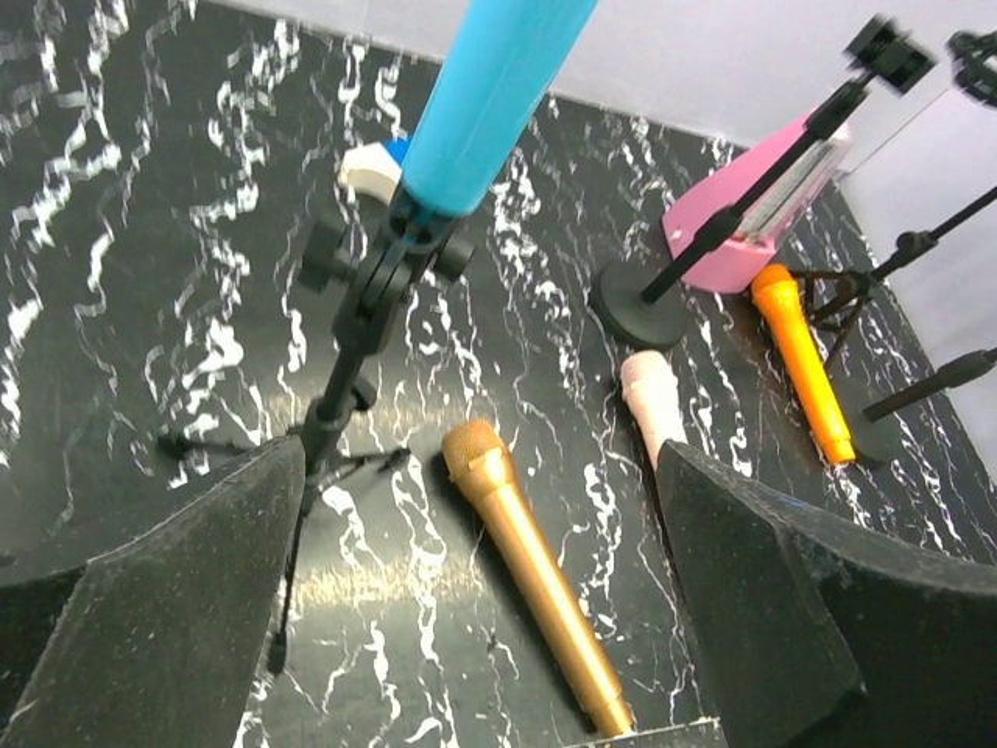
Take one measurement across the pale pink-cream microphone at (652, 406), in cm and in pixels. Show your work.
Actual size ≈ 4.4 cm
Edge pixels: (633, 415), (678, 395)
Apparent size = sqrt((678 - 633)^2 + (415 - 395)^2) = 49 px
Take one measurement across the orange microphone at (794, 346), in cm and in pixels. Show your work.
Actual size ≈ 22.9 cm
Edge pixels: (766, 268), (836, 463)
Apparent size = sqrt((836 - 766)^2 + (463 - 268)^2) = 207 px
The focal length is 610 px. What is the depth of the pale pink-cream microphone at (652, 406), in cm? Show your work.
Distance from the camera = focal length * actual size / apparent size = 610 * 4.4 / 49 = 54.8 cm
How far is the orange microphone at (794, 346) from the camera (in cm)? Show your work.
Distance from the camera = focal length * actual size / apparent size = 610 * 22.9 / 207 = 67.5 cm
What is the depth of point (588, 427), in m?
0.539
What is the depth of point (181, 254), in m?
0.470
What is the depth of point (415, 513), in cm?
44.4
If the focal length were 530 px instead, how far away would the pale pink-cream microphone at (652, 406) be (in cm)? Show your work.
Distance from the camera = focal length * actual size / apparent size = 530 * 4.4 / 49 = 47.6 cm
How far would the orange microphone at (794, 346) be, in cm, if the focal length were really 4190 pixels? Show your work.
Distance from the camera = focal length * actual size / apparent size = 4190 * 22.9 / 207 = 463.5 cm
